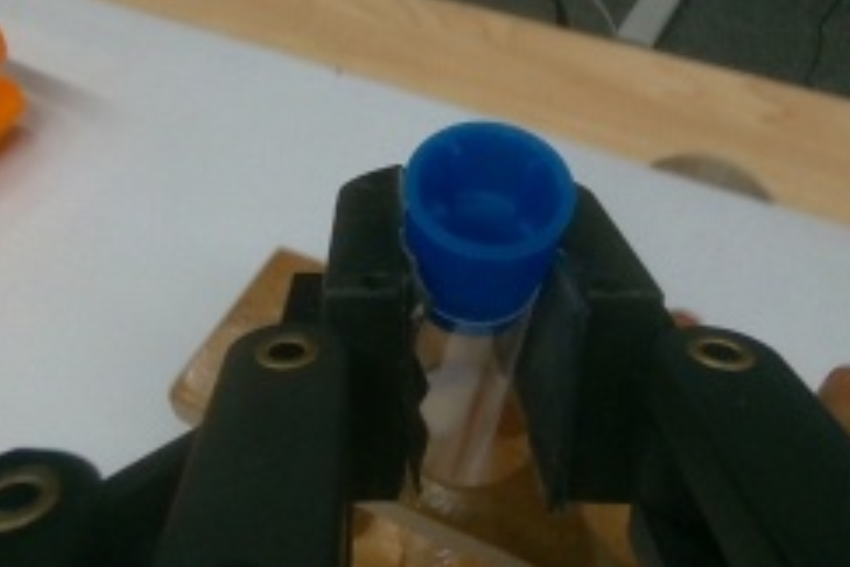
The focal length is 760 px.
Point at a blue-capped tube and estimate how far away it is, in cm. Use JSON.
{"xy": [484, 204], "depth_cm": 8.8}
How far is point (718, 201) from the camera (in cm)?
26.1
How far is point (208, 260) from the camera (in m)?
0.25
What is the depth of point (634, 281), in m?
0.08
